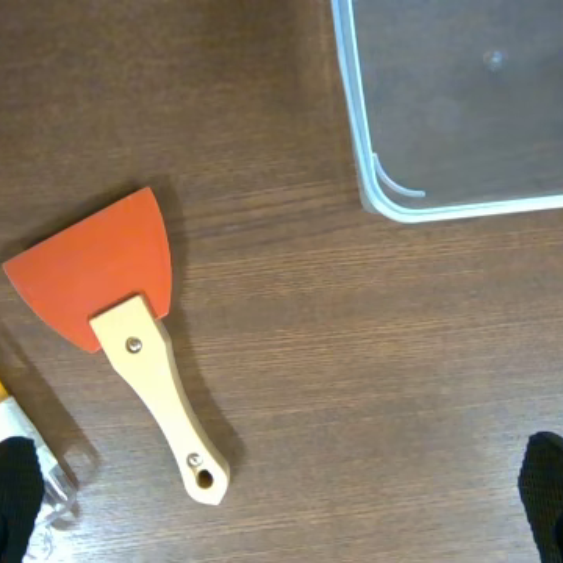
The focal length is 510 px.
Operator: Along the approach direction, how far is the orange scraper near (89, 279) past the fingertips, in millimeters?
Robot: About 192 mm, forward only.
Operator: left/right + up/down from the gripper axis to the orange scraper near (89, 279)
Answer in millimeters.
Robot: You'd move 112 mm to the left and 55 mm down.
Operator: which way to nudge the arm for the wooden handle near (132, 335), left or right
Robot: The answer is left.
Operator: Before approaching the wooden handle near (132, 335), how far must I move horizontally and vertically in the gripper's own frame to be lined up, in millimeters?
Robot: To line the gripper up with the wooden handle near (132, 335) in its own frame, it should move 87 mm to the left and 83 mm down.
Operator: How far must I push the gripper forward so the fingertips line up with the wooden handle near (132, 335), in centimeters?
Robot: 17.6 cm from the fingertips.
